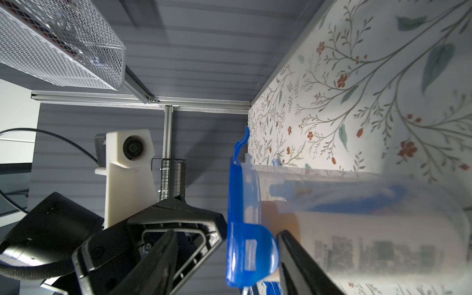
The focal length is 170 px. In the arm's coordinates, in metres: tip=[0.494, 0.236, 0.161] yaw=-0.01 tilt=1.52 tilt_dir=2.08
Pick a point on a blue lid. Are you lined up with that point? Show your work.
Blue lid: pixel (253, 250)
Going straight down, the gripper lands at: (325, 241)
Gap right in the picture ≈ 0.010 m, after correcting for the viewing angle (in raw pixels, the point is left of the landing spot)
Gap up in the picture ≈ -0.006 m
Picture right, in the arm's axes = (cos(yaw), sin(yaw)) = (cos(-0.01), sin(-0.01)) = (1.000, -0.010)
Picture up, in the arm's axes = (-sin(yaw), cos(yaw)) = (0.010, 1.000)
Move = gap right · picture right + gap up · picture up = 0.010 · (1.000, -0.010) + (-0.006) · (0.010, 1.000) = (0.010, -0.006) m
Goal = tip + move = (0.494, 0.236) + (0.010, -0.006) = (0.504, 0.230) m
Distance to move = √(0.010² + (-0.006)²) = 0.012 m
Lined up (within 0.02 m)? 0.012 < 0.02, so yes
